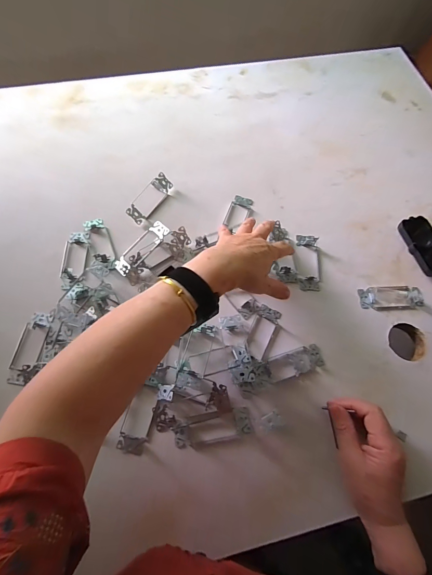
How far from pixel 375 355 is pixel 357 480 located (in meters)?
0.17

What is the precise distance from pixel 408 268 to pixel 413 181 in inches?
7.81

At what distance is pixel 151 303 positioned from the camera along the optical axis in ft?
0.97

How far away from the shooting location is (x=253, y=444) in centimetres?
39.4

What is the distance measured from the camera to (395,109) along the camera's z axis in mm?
662

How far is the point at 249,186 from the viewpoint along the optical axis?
1.861 ft

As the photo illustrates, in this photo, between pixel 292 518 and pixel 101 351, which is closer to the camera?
pixel 101 351

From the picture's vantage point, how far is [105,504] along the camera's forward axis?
35.6 cm

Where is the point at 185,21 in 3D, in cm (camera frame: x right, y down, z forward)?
(-13.7, -121.5, 133.3)

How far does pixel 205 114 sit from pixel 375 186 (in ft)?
1.26

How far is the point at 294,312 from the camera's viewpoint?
1.554 feet

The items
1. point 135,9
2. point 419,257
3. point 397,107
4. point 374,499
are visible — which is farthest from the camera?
point 135,9

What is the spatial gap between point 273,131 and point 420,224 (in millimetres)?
341

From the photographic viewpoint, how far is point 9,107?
23.92 inches

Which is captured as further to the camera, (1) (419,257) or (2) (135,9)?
(2) (135,9)

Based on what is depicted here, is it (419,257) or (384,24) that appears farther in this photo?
(384,24)

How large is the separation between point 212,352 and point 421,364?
1.047ft

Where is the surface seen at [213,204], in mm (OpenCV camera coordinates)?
(-5, -154, 544)

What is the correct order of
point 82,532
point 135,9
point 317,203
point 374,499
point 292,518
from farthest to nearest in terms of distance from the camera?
point 135,9, point 317,203, point 292,518, point 374,499, point 82,532

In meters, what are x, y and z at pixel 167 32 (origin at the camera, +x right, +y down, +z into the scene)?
(-0.220, -1.159, 1.330)

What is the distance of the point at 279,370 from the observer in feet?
1.41

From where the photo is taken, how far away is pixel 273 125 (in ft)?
2.06

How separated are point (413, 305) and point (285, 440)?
11.85 inches
